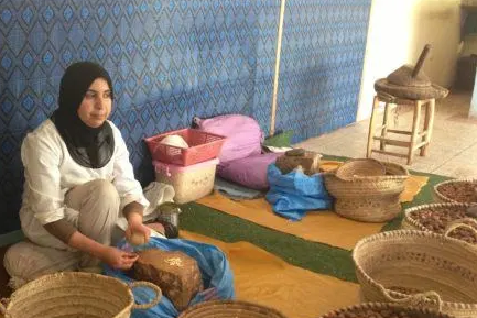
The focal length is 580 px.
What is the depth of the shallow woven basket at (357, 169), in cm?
346.5
